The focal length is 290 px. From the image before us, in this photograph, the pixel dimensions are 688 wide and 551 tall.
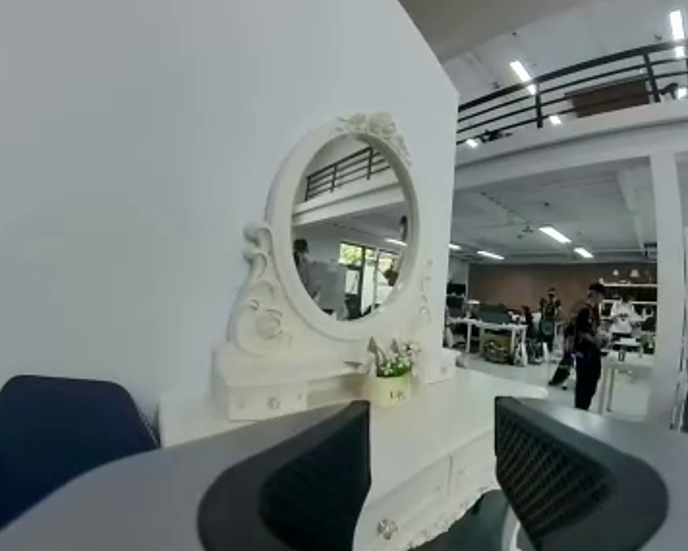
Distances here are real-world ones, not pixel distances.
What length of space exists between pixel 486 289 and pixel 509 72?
4.400 m

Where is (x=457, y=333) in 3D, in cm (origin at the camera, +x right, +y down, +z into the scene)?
(241.6, 131.0, 601.1)

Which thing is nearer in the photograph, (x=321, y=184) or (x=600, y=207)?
(x=321, y=184)

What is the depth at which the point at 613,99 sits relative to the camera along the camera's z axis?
1713mm

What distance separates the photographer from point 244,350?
67.7cm

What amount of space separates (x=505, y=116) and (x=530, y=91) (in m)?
0.493

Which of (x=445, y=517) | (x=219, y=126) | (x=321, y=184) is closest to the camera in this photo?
(x=445, y=517)

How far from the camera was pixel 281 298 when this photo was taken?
0.724m

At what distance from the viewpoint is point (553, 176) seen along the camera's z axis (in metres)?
2.312

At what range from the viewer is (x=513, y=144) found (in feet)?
8.185

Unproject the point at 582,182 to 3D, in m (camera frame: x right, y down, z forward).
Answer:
(2.732, -1.111, 2.563)

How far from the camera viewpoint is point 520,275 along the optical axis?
5.643 meters

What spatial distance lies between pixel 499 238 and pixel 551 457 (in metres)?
5.887

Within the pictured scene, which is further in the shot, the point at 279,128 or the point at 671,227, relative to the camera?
the point at 671,227

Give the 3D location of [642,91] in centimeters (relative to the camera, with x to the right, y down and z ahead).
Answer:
(259.8, -173.8, 146.1)

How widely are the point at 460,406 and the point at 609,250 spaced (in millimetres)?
6577

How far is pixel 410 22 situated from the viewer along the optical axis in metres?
0.973

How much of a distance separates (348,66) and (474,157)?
262.3 cm

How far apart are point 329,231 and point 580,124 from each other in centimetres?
269.2

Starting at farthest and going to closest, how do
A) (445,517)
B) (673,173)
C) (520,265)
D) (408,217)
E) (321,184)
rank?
(520,265) > (673,173) > (408,217) > (321,184) > (445,517)

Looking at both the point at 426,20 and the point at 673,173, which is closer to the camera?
the point at 673,173

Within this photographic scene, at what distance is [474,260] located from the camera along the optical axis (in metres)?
5.812

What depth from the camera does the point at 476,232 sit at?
5.121m
